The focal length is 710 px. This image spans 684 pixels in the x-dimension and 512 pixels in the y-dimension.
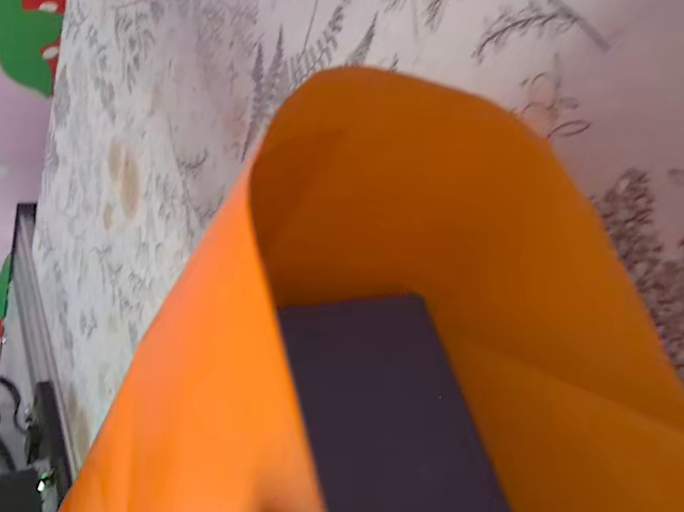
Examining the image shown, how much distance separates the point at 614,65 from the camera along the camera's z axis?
146 millimetres

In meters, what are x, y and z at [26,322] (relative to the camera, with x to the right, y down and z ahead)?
(-0.302, 0.056, 0.738)

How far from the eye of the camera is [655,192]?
0.14 metres

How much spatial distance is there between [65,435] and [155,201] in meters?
0.28

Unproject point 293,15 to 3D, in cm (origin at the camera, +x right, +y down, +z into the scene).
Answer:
(-1.8, -8.7, 26.9)

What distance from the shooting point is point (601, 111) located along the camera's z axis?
150 millimetres

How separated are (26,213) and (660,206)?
760 millimetres

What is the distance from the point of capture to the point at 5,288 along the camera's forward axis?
2.803ft

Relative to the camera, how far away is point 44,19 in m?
0.68

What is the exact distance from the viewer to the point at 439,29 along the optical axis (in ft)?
0.64

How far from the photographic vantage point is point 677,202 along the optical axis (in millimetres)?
135

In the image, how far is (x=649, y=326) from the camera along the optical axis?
0.458 feet
